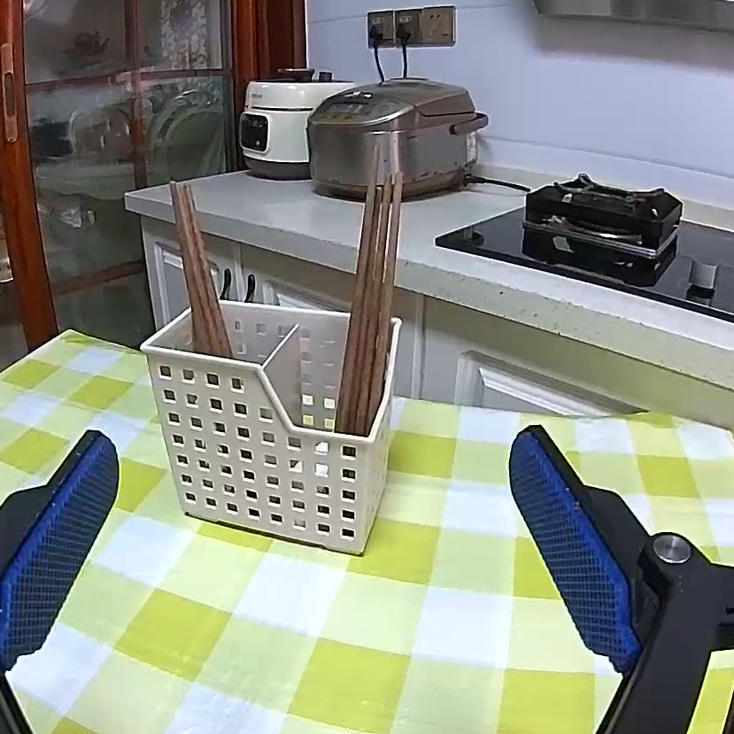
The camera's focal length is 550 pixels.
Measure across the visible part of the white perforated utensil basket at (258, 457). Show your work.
Physical size: about 16.1 cm
Opposite edges: (251, 529), (274, 307)
Size in pixels = sqrt((274 - 251)^2 + (529 - 307)^2) = 223 px
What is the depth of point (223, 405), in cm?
32.7
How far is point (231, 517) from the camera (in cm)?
36.9
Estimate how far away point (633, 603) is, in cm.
6.7
